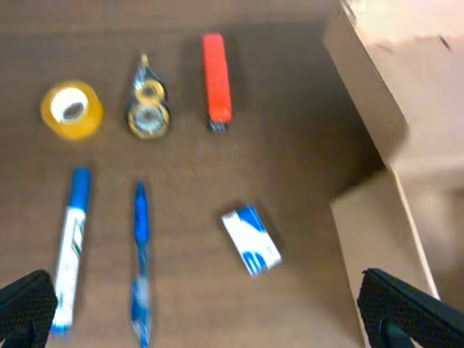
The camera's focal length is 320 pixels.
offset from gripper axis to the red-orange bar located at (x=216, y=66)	right 5 mm; up 32 mm
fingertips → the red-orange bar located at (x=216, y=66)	257 mm
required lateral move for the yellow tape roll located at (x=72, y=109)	left
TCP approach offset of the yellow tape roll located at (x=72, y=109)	244 mm
